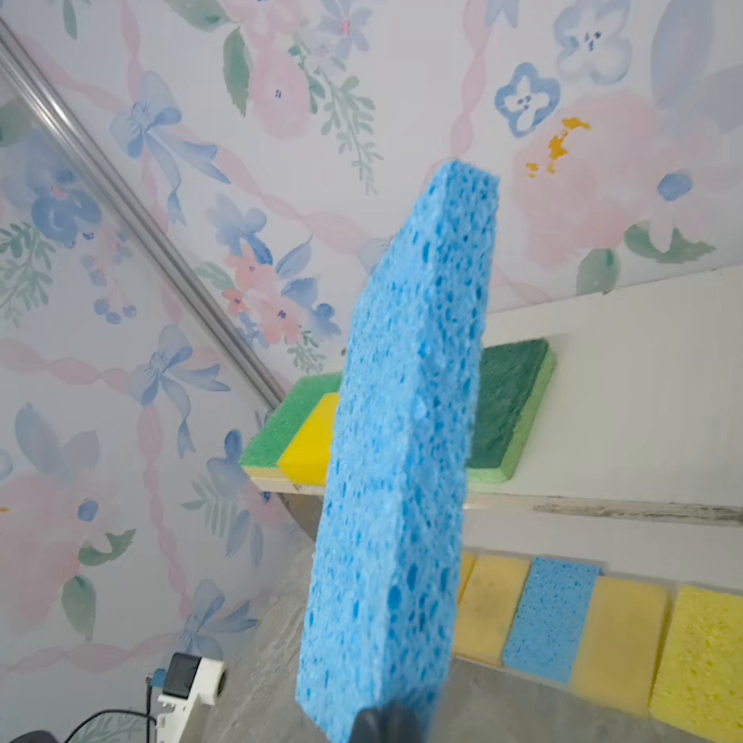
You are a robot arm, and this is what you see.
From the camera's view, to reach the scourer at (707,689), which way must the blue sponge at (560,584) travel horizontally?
right

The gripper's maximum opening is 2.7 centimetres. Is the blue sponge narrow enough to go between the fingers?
nope

